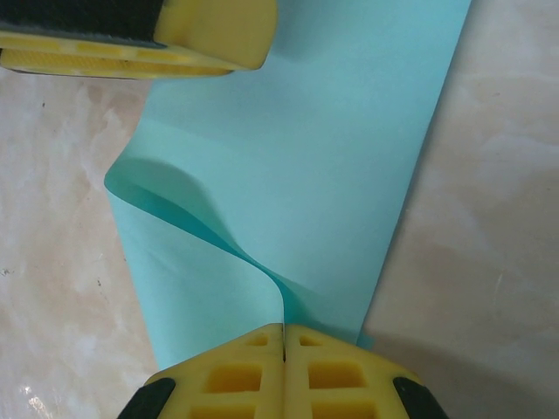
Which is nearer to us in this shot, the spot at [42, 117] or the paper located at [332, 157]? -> paper located at [332, 157]
